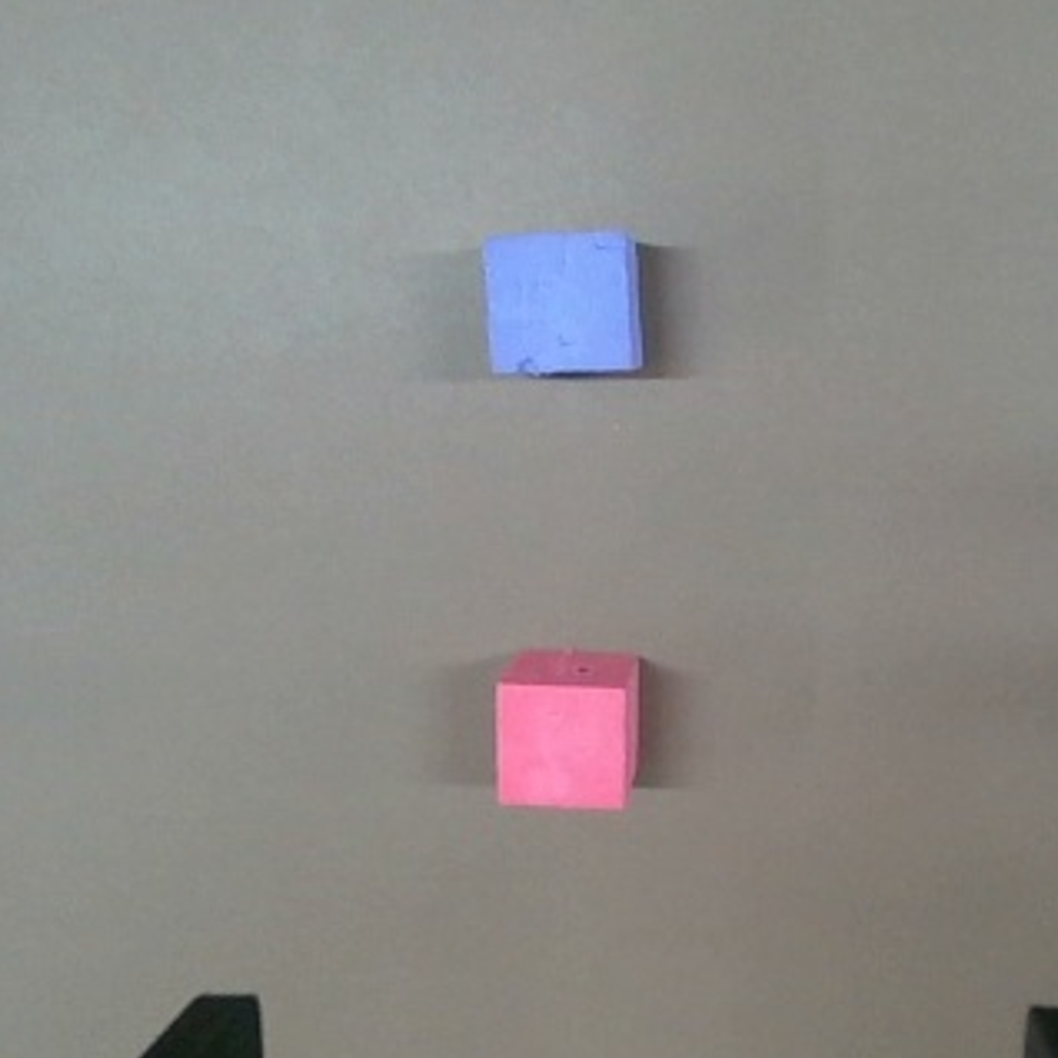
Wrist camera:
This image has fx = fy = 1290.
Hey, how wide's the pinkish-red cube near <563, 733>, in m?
It's about 0.066 meters across.
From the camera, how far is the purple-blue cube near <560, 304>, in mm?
Approximately 556 millimeters.
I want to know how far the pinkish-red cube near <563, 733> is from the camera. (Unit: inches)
The pinkish-red cube near <563, 733> sits about 23.4 inches away.
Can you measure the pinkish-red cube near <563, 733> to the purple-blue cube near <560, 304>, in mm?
Close to 193 millimeters.
